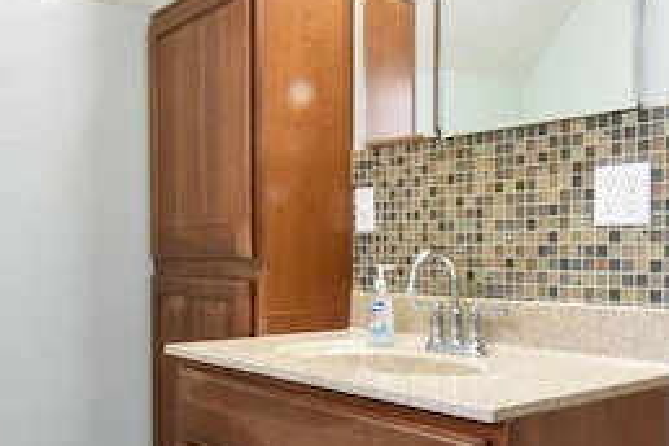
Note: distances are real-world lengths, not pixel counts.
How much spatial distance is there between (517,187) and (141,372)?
1.41 meters

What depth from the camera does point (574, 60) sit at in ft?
5.27

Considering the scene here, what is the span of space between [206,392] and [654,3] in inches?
48.0

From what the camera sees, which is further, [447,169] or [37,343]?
[37,343]

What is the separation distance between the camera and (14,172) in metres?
2.24

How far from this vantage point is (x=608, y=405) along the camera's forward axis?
1204 millimetres

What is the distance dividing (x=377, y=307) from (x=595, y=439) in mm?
735

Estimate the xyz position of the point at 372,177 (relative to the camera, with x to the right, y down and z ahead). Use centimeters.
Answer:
(10, -12, 210)

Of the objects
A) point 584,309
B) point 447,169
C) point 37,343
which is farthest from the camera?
point 37,343

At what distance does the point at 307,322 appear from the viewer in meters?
2.09

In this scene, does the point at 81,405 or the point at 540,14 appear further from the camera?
the point at 81,405

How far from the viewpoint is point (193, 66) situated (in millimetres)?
2271

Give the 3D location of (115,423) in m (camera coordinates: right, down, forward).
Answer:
(-0.71, 0.65, 2.41)

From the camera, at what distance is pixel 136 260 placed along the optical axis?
2465 mm

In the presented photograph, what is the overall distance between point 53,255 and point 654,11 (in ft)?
5.77

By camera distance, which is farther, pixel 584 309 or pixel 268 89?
pixel 268 89

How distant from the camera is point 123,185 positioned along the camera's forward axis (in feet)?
8.02

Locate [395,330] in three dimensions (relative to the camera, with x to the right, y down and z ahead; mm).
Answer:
(155, 278, 1912)

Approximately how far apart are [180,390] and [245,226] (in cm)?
48

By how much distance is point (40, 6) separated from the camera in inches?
90.3

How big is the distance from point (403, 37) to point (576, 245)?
787 millimetres

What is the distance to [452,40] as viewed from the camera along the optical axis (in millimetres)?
1921

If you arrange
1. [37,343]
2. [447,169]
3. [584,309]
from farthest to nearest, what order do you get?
1. [37,343]
2. [447,169]
3. [584,309]
